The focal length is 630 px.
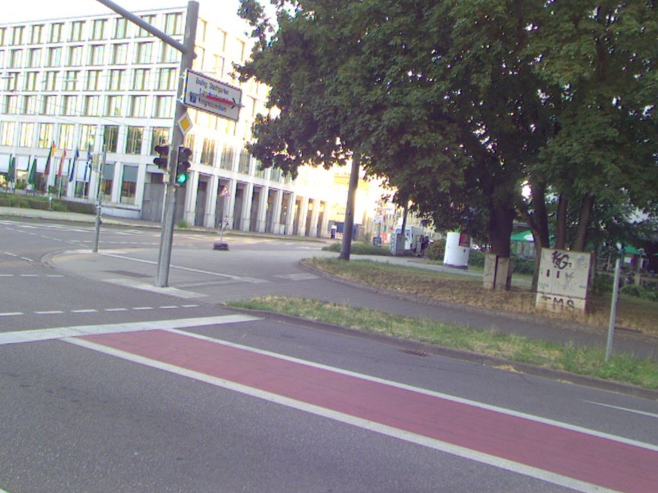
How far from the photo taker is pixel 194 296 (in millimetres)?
13803

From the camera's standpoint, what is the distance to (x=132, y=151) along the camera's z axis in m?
70.0

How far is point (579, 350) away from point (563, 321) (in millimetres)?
3469

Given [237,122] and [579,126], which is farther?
[237,122]

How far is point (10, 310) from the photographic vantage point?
8.90m

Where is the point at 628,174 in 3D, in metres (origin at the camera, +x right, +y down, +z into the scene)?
(5.99, -1.40, 13.33)

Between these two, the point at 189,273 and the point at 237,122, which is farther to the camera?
the point at 189,273

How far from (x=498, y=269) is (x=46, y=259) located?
13397 mm

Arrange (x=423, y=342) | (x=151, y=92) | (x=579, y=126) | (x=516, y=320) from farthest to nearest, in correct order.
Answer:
(x=151, y=92)
(x=516, y=320)
(x=579, y=126)
(x=423, y=342)

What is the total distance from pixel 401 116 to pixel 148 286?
6761mm

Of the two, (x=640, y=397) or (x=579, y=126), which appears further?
(x=579, y=126)

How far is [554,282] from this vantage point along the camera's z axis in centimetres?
1635

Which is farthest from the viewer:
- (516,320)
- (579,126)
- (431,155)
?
(516,320)

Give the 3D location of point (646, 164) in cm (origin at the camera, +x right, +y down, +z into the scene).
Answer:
(637, -161, 1340)

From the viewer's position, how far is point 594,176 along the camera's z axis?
14743 millimetres

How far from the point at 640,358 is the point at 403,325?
165 inches

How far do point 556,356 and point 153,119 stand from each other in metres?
64.0

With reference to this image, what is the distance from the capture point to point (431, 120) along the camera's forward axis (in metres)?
14.7

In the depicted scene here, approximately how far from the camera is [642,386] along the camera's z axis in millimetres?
9498

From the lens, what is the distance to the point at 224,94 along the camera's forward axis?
587 inches

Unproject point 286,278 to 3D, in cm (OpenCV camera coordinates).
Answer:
(-129, 94, 1912)

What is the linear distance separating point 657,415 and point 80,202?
73.7 meters

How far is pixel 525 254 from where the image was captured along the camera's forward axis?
167ft
